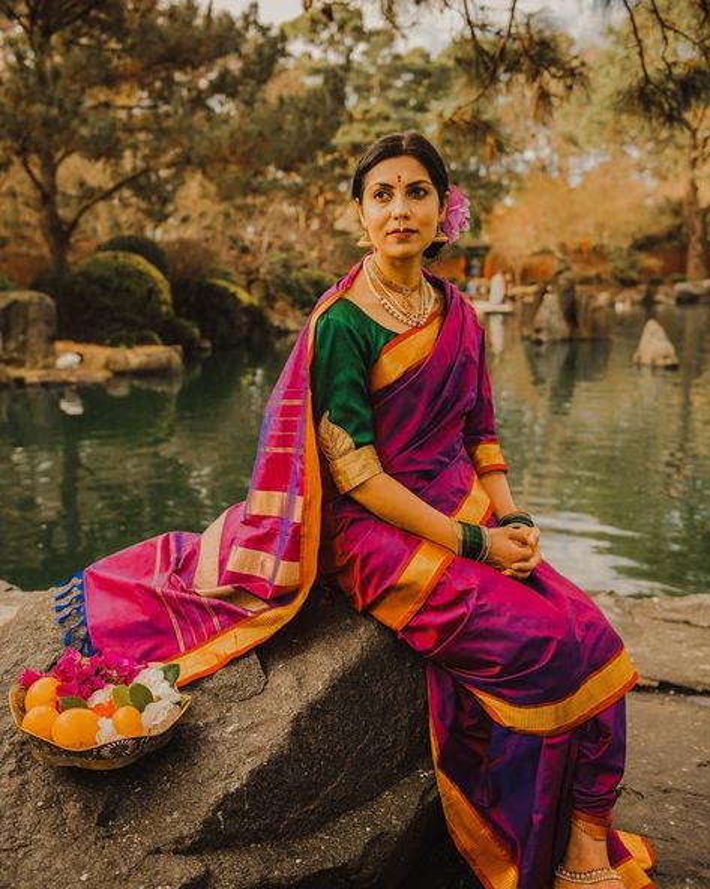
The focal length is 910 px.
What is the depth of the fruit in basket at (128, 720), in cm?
196.7
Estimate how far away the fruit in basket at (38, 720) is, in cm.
194.8
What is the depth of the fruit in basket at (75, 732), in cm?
192.5
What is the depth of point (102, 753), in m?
1.953
